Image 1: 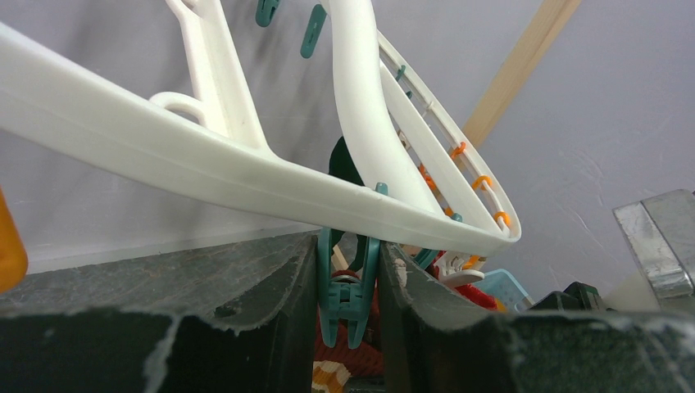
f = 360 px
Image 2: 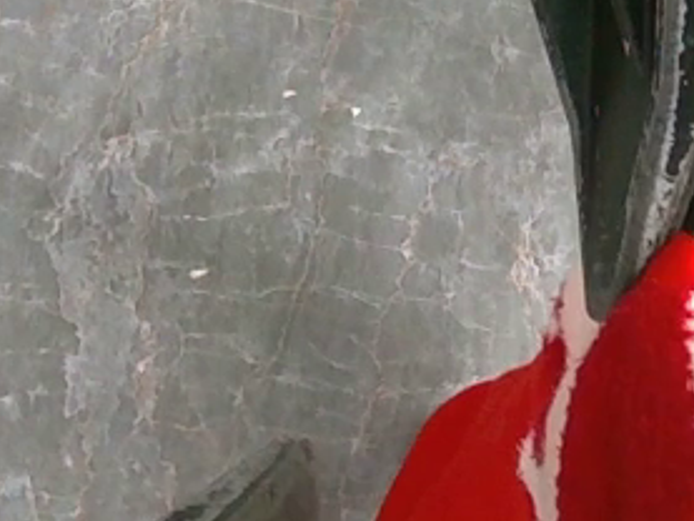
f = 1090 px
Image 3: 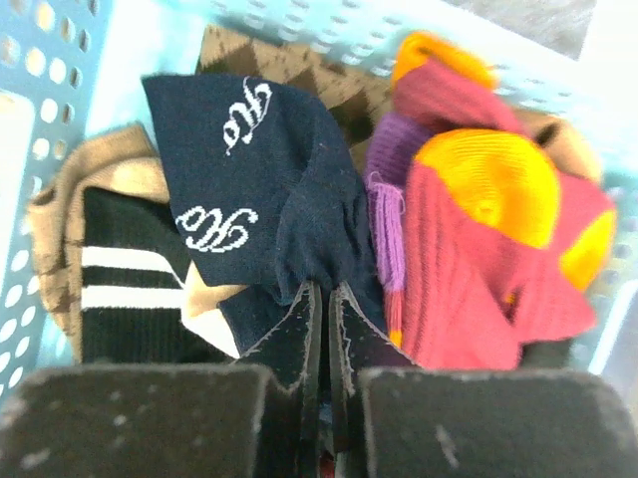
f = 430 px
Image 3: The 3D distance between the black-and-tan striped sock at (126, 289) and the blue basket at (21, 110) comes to 8.6 centimetres.
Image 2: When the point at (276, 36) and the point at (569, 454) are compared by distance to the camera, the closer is the point at (569, 454).
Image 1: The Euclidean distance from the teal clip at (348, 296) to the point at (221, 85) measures 8.4 centimetres.
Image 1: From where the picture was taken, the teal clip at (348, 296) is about 13.1 centimetres away.
